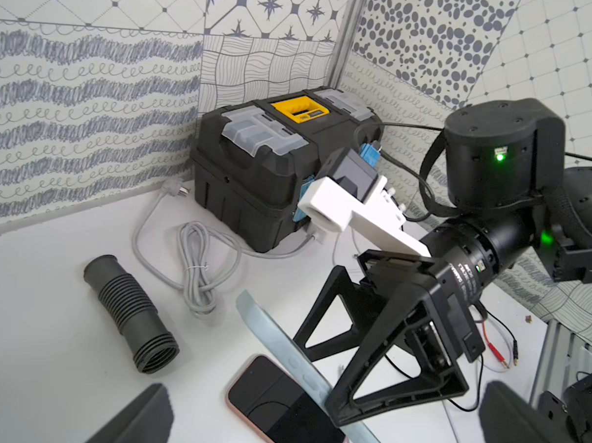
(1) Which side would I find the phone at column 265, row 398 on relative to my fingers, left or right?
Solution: Left.
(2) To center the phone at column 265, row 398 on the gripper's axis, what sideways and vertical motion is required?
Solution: 0.076 m to the left, 0.289 m down.
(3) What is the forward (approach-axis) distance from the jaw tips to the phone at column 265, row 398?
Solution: 0.207 m.
